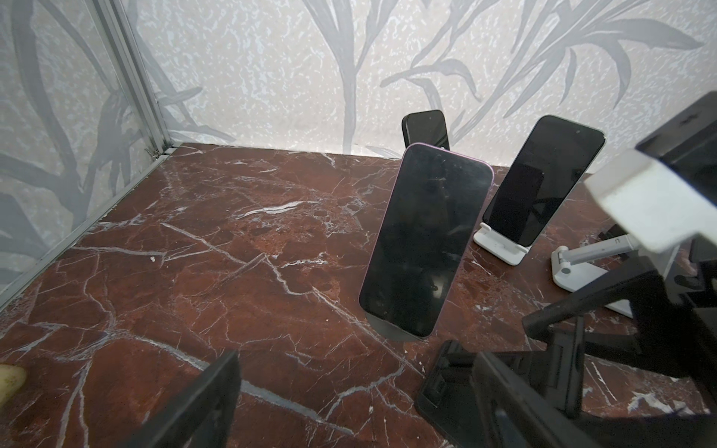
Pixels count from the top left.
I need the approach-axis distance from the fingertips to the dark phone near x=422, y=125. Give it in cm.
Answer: 24.2 cm
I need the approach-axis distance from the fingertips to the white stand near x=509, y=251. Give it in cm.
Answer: 23.6 cm
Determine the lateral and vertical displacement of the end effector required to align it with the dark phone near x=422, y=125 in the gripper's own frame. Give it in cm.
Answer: Right 7.5 cm / up 5.1 cm
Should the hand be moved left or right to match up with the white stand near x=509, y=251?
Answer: Right
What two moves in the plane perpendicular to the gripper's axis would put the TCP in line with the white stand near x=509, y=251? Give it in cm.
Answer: Right 21.4 cm / down 10.5 cm
